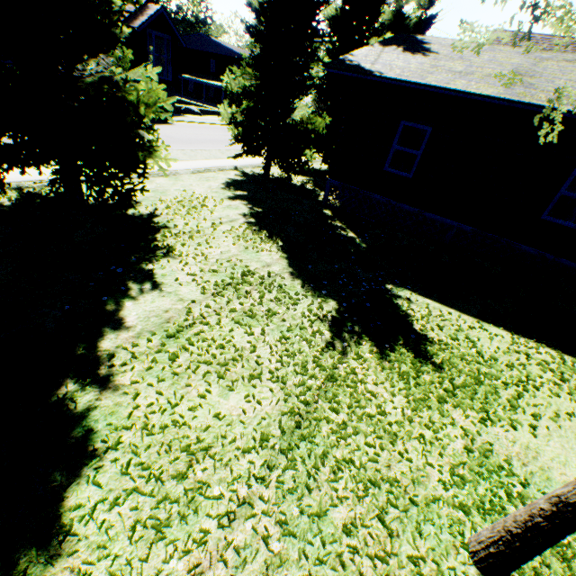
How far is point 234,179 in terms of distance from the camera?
41.7ft

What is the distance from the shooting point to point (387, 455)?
3590 millimetres

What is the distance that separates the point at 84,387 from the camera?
3.54m

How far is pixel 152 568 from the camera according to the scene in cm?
238

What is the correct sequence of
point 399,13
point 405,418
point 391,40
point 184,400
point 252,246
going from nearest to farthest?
1. point 184,400
2. point 405,418
3. point 252,246
4. point 391,40
5. point 399,13

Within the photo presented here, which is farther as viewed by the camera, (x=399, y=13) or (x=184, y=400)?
(x=399, y=13)

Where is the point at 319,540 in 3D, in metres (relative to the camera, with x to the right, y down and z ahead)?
(0.30, 2.41, 2.75)

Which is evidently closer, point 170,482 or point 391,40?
point 170,482

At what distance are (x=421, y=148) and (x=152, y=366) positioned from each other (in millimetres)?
10240

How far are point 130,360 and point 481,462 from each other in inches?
192

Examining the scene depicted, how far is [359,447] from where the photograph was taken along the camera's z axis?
3605mm

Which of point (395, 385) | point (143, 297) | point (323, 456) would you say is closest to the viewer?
point (323, 456)

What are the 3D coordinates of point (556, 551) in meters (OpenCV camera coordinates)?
(2.85, 2.79, 3.06)

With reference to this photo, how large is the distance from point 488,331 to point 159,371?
668cm

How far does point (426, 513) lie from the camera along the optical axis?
10.3ft

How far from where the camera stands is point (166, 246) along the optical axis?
262 inches

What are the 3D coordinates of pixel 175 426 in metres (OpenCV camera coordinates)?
(-1.32, 1.61, 3.36)

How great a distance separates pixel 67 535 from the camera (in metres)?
2.43

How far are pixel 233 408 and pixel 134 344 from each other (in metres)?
1.74

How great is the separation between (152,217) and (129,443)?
6.30 metres

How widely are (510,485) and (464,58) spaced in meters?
12.5

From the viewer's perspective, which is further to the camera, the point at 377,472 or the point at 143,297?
the point at 143,297

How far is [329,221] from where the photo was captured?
1055cm
